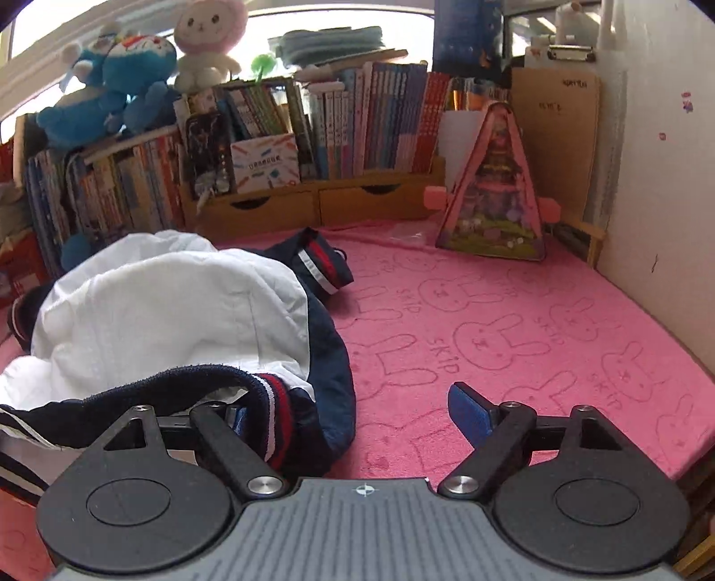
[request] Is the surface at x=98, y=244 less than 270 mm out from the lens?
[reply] no
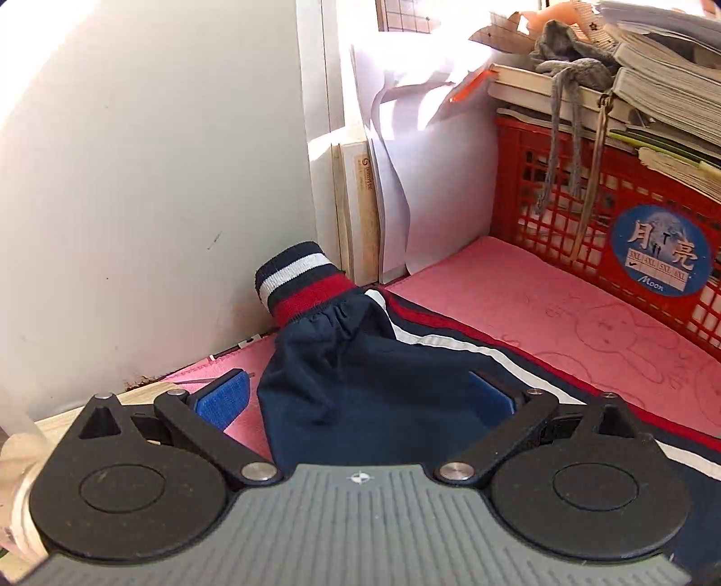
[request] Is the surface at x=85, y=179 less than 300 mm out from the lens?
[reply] yes
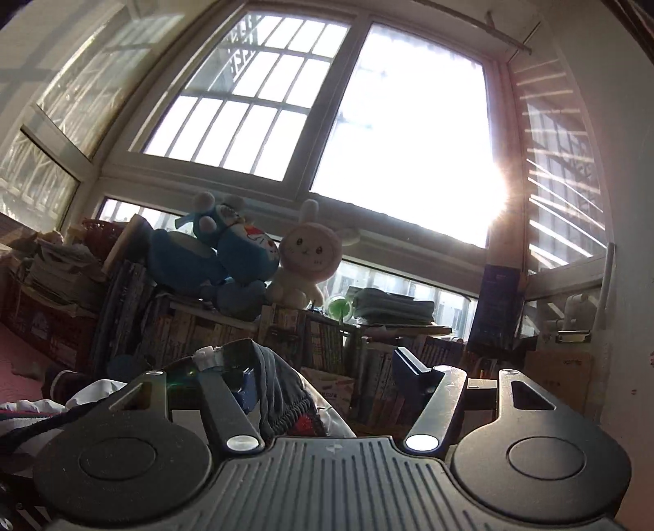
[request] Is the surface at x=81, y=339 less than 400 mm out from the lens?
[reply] no
